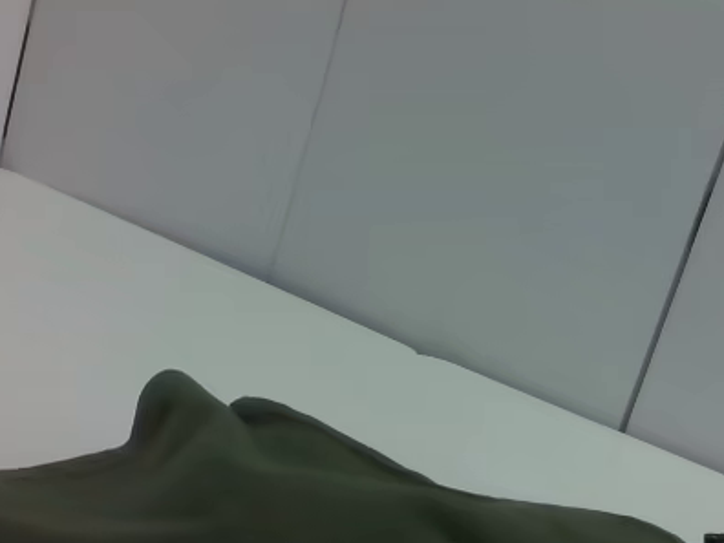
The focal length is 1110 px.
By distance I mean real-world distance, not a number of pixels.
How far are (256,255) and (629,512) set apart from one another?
0.553 m

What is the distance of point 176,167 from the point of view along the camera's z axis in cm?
119.1

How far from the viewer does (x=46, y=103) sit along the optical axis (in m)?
1.282

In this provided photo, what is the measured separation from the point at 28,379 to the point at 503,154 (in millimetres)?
514

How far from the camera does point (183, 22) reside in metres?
1.170

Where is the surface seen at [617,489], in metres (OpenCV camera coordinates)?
(0.172, 0.147, 0.744)

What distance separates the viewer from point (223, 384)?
70.6cm

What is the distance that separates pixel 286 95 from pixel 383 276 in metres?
0.208

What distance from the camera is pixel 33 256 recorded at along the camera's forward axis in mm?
921

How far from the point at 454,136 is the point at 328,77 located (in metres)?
0.150

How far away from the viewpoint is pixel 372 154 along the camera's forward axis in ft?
3.471

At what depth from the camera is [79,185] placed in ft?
4.168

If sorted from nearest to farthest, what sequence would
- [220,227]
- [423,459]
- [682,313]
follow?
[423,459]
[682,313]
[220,227]

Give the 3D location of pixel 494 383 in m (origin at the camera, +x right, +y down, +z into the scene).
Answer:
(0.117, 0.098, 0.977)

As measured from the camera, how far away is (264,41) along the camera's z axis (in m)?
1.119

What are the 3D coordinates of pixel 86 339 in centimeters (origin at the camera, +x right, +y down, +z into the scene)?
(-17.8, 4.4, 72.0)

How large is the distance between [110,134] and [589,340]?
1.941ft

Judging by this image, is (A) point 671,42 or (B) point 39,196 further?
(B) point 39,196

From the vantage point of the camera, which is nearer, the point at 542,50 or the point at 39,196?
the point at 542,50

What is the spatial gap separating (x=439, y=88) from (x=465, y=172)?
0.263ft

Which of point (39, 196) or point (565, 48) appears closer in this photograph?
point (565, 48)

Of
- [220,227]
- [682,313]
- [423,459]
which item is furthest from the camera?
[220,227]

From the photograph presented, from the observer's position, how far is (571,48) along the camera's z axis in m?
0.950
